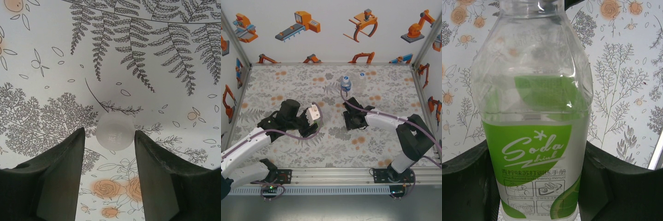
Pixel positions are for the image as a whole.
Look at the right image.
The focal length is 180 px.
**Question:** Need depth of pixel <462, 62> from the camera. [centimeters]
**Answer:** ~29.0 centimeters.

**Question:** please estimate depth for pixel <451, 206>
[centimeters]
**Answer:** ~6.0 centimeters.

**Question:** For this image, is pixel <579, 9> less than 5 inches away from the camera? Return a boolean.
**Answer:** False

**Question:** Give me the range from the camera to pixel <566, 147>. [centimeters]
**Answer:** ~8.5 centimeters.

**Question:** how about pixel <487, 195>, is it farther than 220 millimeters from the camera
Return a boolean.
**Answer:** False

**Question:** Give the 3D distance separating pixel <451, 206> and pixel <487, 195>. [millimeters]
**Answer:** ~35 millimeters.

